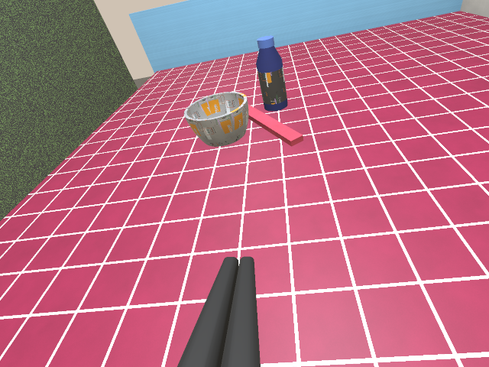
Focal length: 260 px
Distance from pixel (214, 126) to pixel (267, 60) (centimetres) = 16
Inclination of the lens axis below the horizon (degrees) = 38
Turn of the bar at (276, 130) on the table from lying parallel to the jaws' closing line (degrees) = 59
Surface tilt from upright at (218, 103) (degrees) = 8
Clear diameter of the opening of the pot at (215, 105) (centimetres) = 10
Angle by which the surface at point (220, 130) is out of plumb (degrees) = 11
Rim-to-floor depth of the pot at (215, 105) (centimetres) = 5
